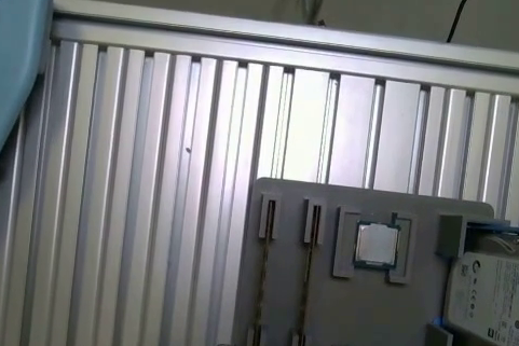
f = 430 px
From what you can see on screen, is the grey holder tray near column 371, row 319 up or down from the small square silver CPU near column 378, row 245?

down

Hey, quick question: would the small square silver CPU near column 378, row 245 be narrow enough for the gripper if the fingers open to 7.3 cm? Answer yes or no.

yes

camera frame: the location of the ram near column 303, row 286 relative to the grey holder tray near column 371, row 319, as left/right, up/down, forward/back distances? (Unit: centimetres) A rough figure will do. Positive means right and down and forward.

-6, -3, 0

